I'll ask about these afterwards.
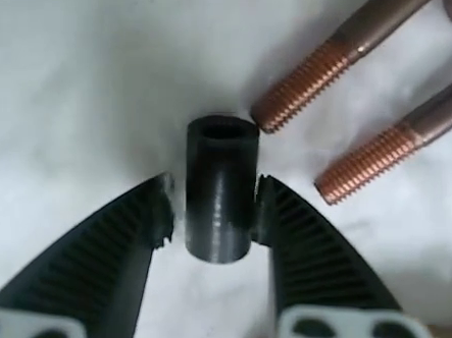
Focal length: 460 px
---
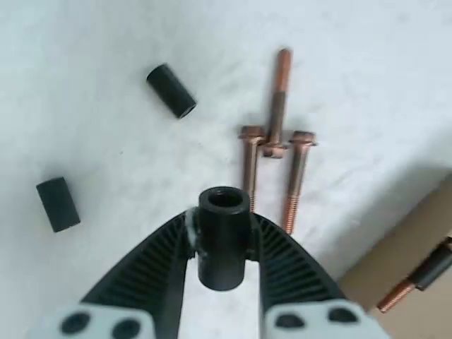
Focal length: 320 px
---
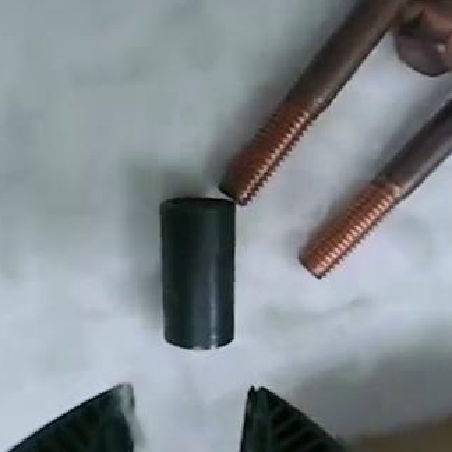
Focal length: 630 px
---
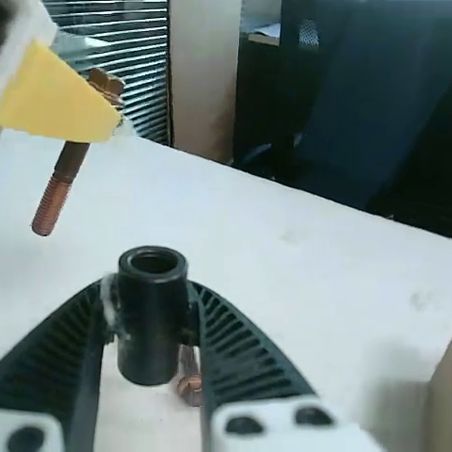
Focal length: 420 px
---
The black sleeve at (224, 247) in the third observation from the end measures 0.023 meters across.
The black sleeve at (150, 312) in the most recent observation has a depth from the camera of 0.114 meters.
